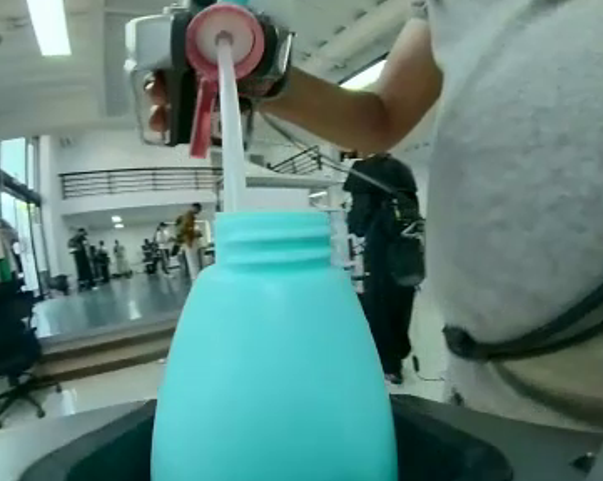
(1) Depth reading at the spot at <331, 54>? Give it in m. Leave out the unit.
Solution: 2.25
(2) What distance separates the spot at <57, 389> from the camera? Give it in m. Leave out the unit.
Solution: 1.42
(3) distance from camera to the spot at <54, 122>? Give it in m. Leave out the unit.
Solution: 1.94
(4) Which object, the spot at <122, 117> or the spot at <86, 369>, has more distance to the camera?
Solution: spot at <122, 117>
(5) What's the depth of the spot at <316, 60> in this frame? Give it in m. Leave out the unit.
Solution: 2.39
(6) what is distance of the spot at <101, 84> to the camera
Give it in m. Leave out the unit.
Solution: 1.80
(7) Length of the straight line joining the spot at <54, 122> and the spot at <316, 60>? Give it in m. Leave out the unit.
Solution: 2.87
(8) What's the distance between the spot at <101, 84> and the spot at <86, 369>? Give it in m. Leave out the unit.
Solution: 2.79
